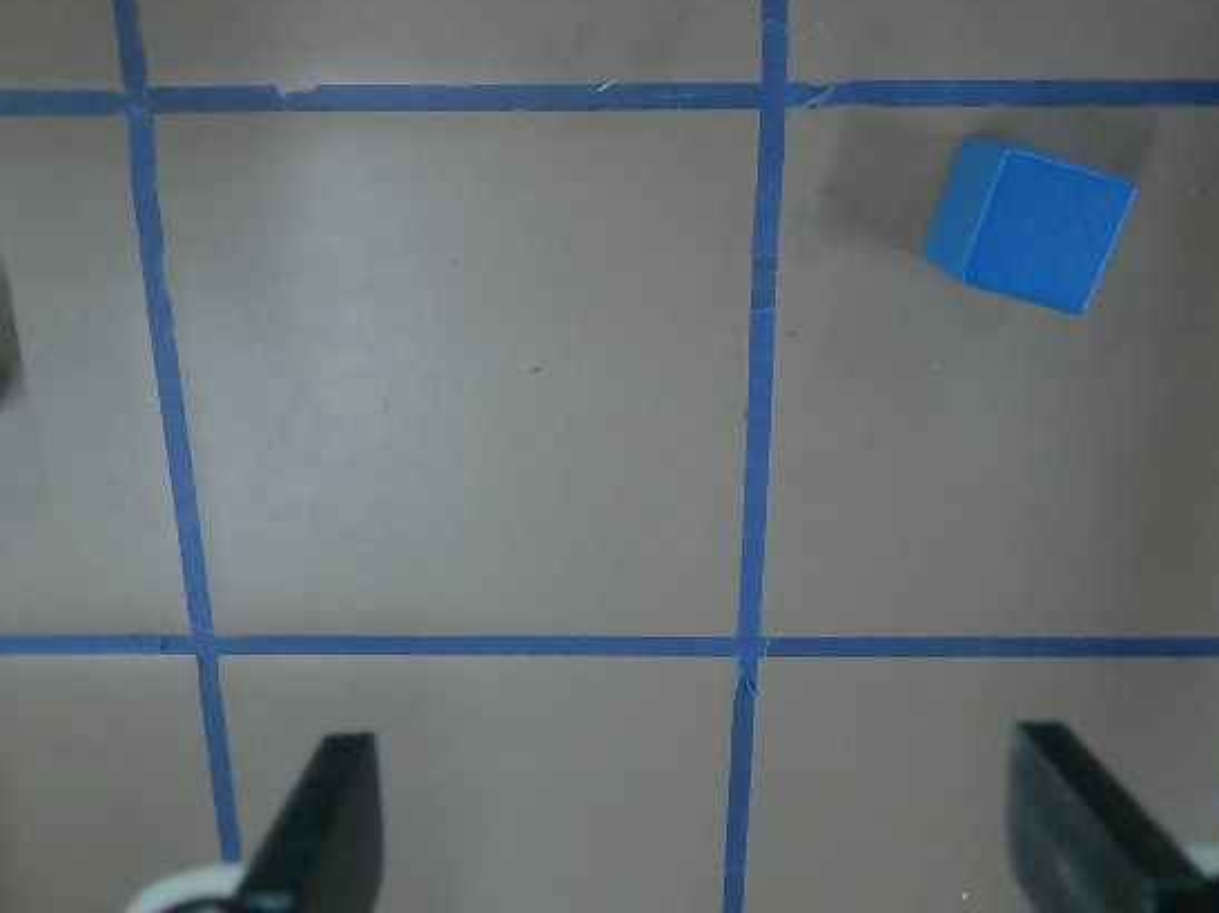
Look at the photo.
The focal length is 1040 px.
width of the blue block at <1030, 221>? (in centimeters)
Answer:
About 6.3 centimeters.
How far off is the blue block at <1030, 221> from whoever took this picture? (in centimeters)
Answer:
Roughly 35.7 centimeters.
